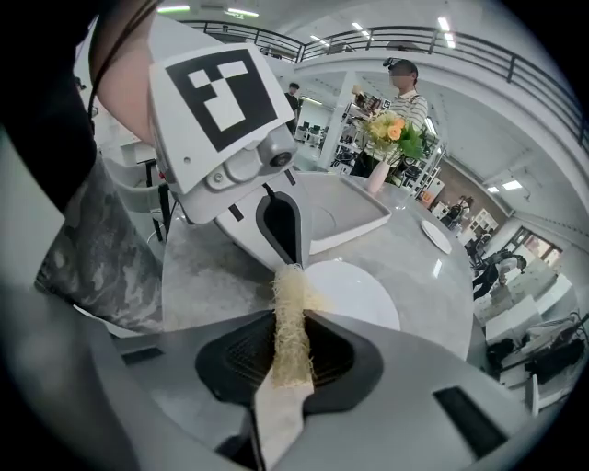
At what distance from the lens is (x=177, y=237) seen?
6.61 inches

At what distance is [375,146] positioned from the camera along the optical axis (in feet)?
1.291

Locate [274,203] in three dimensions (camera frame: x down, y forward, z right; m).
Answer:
(-0.034, 0.129, -0.018)

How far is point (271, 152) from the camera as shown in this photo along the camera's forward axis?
0.261 feet

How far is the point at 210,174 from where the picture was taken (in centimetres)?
7.4

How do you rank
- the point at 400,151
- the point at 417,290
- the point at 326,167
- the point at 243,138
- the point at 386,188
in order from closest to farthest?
the point at 243,138
the point at 417,290
the point at 400,151
the point at 386,188
the point at 326,167

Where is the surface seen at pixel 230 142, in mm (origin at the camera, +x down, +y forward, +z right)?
(-51, 60, -33)

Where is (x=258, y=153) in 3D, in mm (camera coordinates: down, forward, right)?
(-58, 84, -24)

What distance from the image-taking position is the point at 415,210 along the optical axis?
531 mm

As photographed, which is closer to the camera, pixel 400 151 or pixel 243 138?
pixel 243 138

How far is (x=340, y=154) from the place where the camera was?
8.757 ft

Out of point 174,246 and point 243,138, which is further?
point 174,246

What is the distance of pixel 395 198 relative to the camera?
544 millimetres

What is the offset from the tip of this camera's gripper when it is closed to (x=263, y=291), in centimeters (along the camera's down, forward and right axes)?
(0.6, 4.4, -2.7)

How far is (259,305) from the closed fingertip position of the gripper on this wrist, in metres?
0.047

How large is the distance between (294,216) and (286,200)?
0.060ft

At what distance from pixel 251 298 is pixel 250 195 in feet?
0.351

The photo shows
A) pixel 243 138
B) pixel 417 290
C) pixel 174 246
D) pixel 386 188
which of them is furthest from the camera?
pixel 386 188

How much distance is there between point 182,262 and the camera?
14.7 centimetres

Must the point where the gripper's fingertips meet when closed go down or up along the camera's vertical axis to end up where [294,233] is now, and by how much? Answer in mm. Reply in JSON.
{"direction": "up", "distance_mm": 59}

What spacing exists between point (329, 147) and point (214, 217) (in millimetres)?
3435

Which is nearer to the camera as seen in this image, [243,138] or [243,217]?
[243,138]

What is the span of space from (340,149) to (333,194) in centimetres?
309.2

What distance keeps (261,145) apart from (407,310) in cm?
27.4

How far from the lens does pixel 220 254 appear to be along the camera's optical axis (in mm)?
169

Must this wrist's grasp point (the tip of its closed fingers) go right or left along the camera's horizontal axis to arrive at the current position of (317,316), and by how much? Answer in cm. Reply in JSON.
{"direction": "right", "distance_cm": 2.5}

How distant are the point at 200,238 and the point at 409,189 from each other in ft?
8.874
